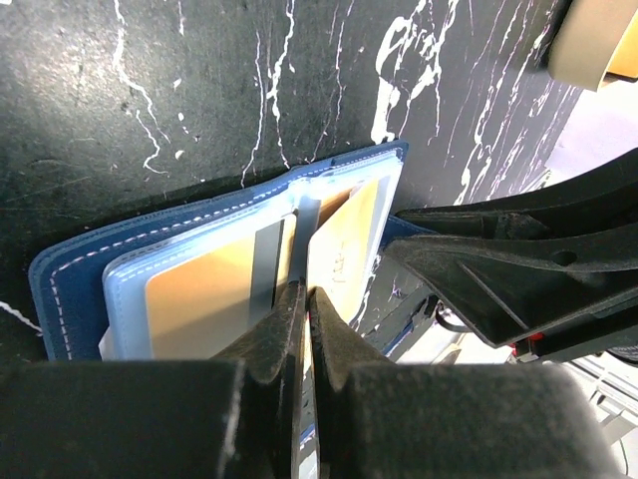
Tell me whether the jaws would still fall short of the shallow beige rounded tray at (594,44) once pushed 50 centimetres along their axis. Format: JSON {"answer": false}
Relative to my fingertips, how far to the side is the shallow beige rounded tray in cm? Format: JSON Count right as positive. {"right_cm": 20.0}
